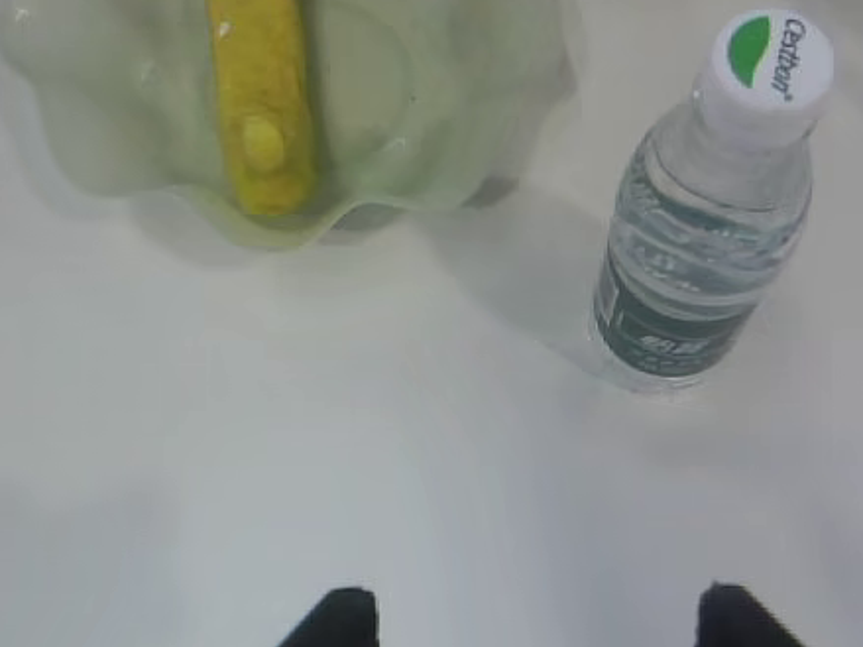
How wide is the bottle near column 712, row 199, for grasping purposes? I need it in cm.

5.4

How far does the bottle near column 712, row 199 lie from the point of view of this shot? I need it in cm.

27.3

